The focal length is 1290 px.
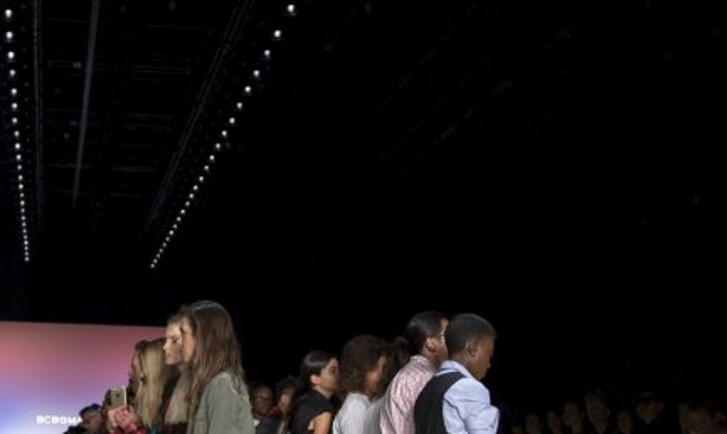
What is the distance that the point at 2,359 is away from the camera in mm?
14759

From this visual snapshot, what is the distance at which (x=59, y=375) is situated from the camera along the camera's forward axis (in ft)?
48.6

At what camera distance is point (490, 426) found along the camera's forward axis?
4019 mm

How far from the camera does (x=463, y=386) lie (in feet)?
13.2

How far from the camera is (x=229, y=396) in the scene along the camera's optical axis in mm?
3870

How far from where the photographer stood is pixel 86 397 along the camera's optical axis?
1488 centimetres

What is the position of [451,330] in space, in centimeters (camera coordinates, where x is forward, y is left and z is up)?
(419, -28, -36)

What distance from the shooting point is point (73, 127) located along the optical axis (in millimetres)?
12081

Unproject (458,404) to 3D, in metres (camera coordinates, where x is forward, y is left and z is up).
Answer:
(4.01, -0.28, -0.57)

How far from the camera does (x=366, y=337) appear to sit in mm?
5524

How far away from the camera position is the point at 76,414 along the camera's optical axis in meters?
14.8
